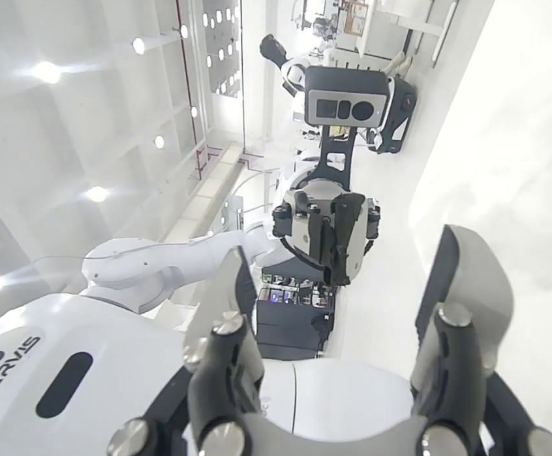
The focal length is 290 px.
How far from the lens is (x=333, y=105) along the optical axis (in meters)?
0.225

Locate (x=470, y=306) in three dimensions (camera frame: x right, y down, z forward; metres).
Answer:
(0.056, 0.023, 0.073)

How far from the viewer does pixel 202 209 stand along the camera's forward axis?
703.2 cm

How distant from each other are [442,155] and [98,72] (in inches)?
235.84

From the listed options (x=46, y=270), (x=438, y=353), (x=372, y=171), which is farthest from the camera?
(x=46, y=270)

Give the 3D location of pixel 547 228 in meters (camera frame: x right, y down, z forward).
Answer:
(0.271, 0.000, 0.240)

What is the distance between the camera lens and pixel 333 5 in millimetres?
5830

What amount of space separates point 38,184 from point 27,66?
1.462m

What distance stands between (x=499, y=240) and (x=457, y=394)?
340mm

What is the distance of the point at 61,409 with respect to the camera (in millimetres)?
363

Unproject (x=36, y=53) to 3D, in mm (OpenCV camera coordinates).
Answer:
(-2931, -2193, 4577)

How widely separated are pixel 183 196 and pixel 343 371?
7.185 metres

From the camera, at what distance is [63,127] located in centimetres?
497.7

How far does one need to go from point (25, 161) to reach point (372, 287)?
4.765 metres

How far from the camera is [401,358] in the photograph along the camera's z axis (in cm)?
209.4

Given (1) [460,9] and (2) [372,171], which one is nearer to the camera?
(1) [460,9]

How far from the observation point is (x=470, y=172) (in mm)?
397

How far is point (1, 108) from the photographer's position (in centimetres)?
434.2

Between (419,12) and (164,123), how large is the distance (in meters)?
5.188

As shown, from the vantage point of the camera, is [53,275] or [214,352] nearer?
[214,352]

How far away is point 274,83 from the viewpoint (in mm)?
6870

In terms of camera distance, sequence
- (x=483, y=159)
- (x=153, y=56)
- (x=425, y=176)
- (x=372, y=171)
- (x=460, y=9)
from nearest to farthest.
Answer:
(x=483, y=159), (x=425, y=176), (x=460, y=9), (x=372, y=171), (x=153, y=56)

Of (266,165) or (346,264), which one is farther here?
(266,165)
